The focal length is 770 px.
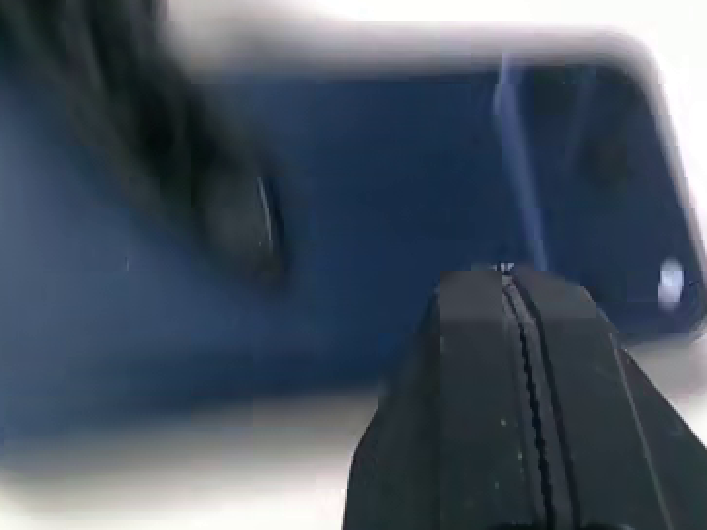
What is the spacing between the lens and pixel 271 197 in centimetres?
14.8

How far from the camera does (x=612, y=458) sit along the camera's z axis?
0.197 feet

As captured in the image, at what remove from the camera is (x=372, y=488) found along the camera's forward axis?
6.3 cm

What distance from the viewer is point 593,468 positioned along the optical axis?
0.059 m

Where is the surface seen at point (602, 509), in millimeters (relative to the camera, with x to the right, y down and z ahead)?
(19, 18, 57)

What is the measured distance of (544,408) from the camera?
64 millimetres

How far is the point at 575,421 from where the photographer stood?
0.063 m

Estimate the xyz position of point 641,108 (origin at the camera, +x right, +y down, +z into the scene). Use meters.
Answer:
(0.075, -0.041, 0.193)

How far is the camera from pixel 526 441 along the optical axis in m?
0.061

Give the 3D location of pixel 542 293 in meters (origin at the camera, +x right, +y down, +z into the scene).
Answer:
(0.019, 0.003, 0.077)

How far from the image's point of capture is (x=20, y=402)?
0.133 meters

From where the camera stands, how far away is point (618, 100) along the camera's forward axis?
7.53 inches
